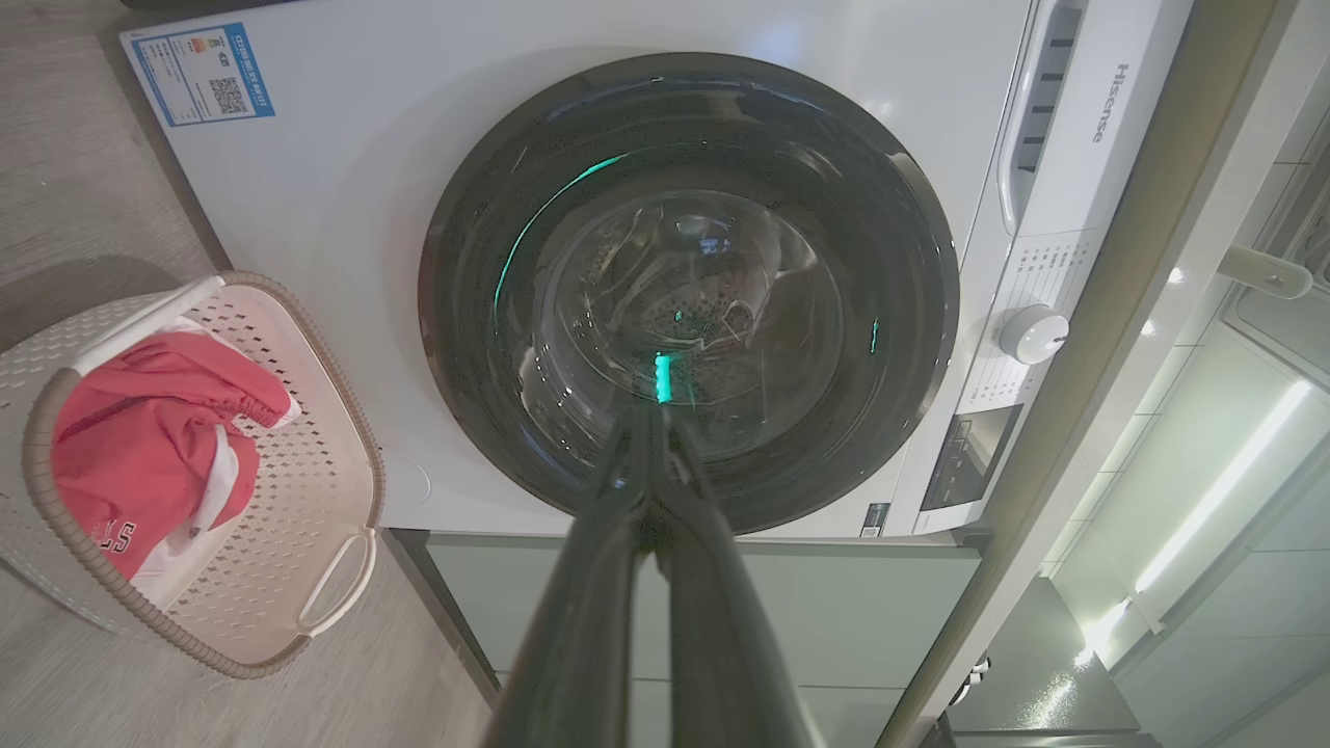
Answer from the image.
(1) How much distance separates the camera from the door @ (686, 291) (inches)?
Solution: about 20.1 inches
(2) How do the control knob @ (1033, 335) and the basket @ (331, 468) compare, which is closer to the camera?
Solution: the control knob
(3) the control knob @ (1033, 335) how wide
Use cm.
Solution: about 5.5 centimetres
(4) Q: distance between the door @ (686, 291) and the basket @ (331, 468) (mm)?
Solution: about 420 millimetres
